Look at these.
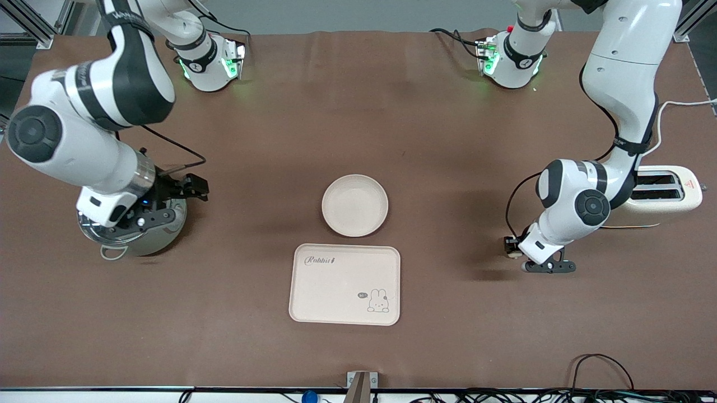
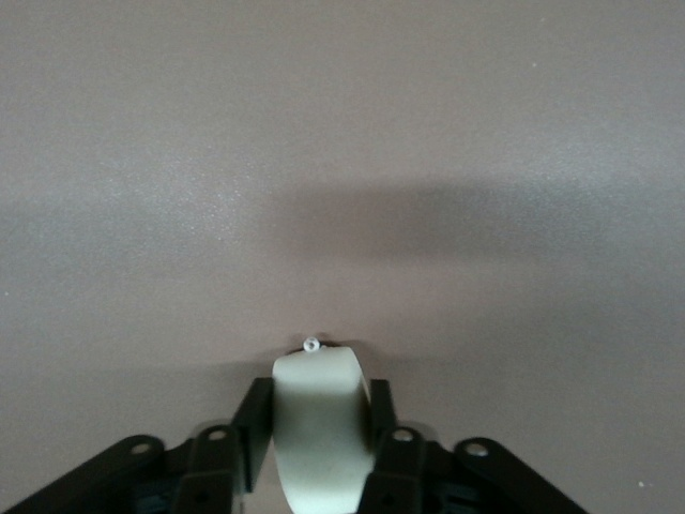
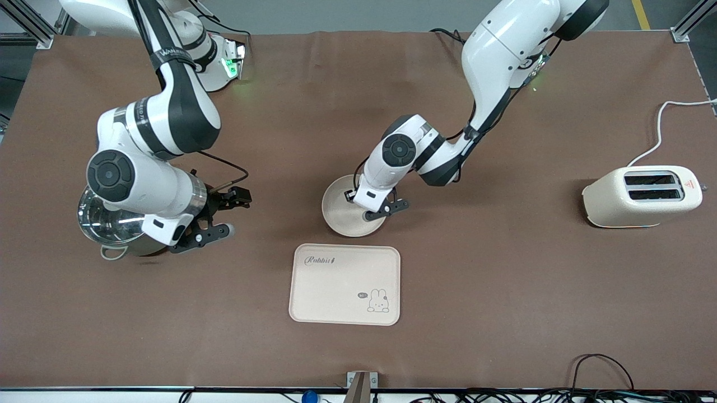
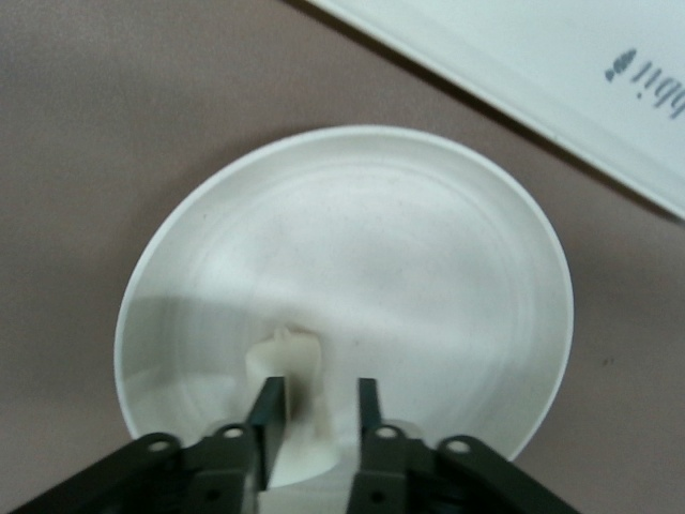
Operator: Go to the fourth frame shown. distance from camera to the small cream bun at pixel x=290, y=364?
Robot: ~6.8 in
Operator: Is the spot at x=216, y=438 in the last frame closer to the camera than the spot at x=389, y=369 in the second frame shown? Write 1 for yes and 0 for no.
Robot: 1
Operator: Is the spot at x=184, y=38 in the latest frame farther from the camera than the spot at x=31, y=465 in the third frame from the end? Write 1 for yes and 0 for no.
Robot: 0
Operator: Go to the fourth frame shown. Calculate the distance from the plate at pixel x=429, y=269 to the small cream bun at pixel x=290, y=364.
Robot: ~2.9 in
